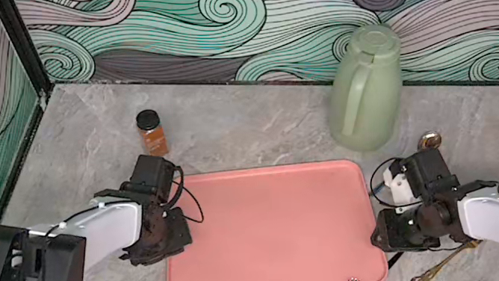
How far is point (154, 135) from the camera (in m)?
1.04
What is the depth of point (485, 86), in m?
1.26
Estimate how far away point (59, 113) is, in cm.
118.3
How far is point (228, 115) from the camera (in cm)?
119.2
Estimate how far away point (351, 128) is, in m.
1.00
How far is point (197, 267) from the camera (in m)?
0.95
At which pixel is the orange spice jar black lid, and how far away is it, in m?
(148, 119), 1.040 m
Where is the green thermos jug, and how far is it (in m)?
(366, 85), 0.949 m
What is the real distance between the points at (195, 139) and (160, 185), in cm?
33.4
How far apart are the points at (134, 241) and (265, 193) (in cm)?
43.7
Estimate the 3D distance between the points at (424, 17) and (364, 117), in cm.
29.8
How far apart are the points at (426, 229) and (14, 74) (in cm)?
90.8
